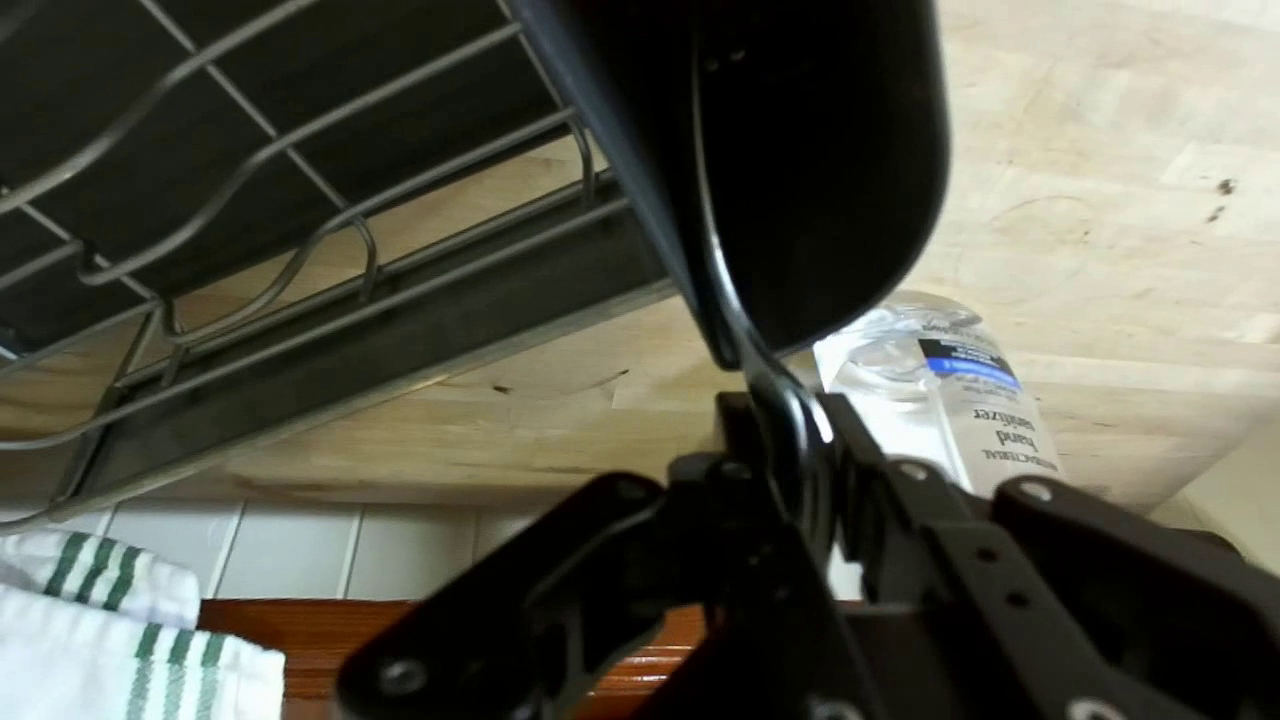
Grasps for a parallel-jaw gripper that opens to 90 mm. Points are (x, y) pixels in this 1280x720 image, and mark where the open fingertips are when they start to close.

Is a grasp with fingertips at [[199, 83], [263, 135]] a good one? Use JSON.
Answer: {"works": false, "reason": "misses"}

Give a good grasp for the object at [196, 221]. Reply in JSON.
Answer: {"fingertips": [[135, 151], [220, 234]]}

